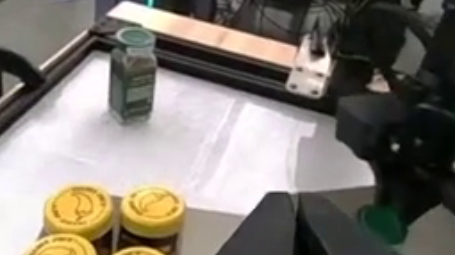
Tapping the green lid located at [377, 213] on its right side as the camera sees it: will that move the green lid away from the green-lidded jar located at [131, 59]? no
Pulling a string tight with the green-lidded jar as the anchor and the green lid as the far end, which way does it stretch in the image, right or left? right
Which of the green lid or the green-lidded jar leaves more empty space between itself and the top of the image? the green lid
